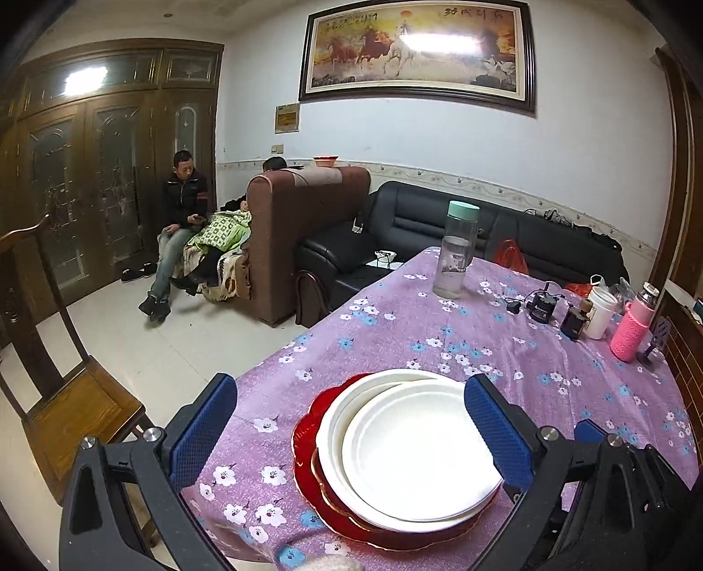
From this vantage point, how far off is the spot at pixel x=497, y=365? 386 mm.
Taking depth into account, what's the distance between the large white bowl at x=353, y=404 and the smaller white bowl at x=418, y=448? 68 mm.
Is the purple flowered tablecloth at x=394, y=324 nearer to the camera than the smaller white bowl at x=418, y=448, or the other way round? The smaller white bowl.
Between the red scalloped plate at x=308, y=443 and the purple flowered tablecloth at x=394, y=324, what's the distance? 285 mm.
distance camera the large white bowl at x=353, y=404 218 mm.
need distance the spot at pixel x=225, y=288 to the spot at pixel x=342, y=361 1486 mm.
Work out whether the spot at pixel x=346, y=279 or the red scalloped plate at x=308, y=443 is the more distant one. The spot at pixel x=346, y=279.
